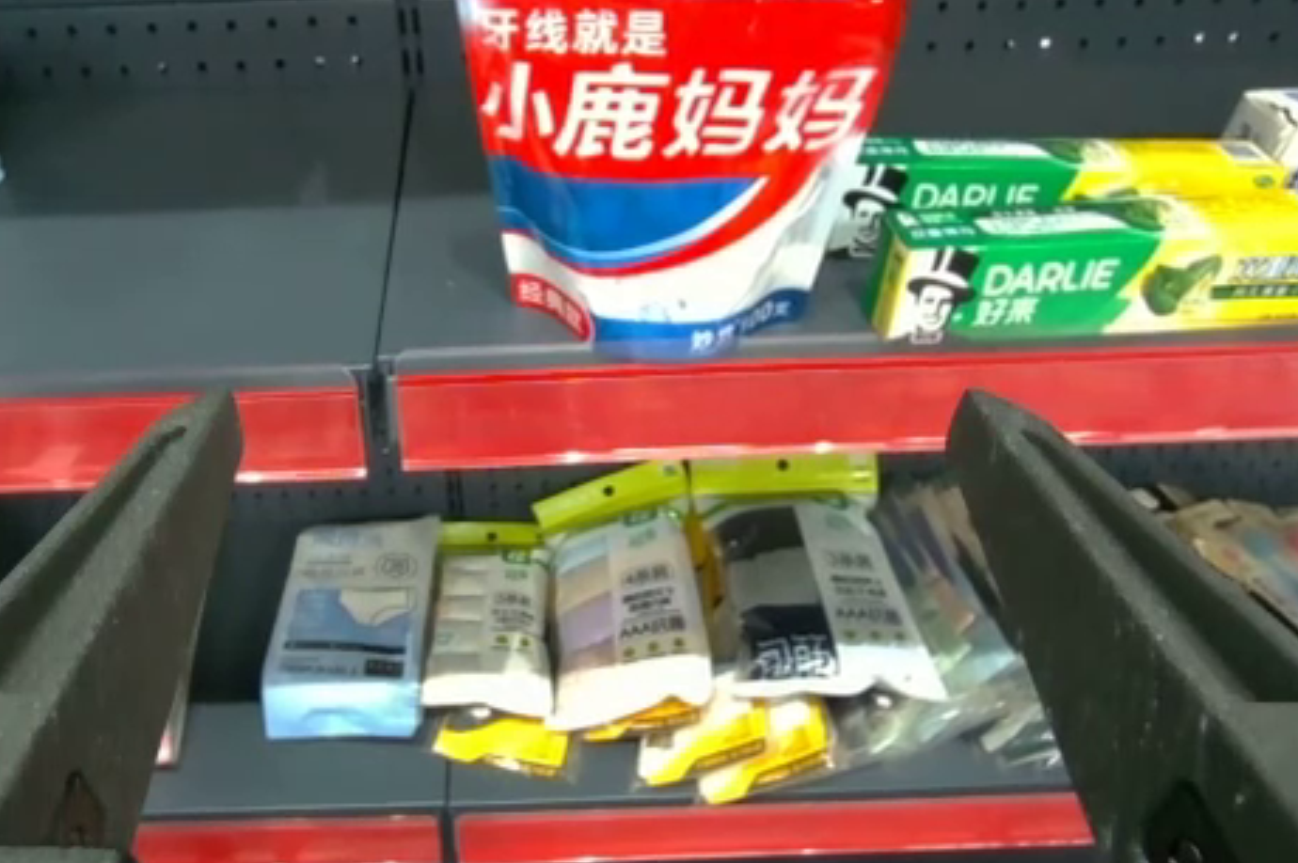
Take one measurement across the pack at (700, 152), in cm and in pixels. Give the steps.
Real size ≈ 13.1 cm
Opposite edges: (486, 152), (853, 152)
Apparent size = 853 - 486 = 367 px
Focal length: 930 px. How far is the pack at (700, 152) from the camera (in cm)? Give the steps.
Distance = focal length × real size / apparent size = 930 × 13.1 / 367 = 33.2 cm
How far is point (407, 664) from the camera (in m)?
0.712
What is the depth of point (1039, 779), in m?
0.720
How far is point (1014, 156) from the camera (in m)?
0.394
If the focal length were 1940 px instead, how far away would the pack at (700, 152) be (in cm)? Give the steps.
Distance = focal length × real size / apparent size = 1940 × 13.1 / 367 = 69.2 cm
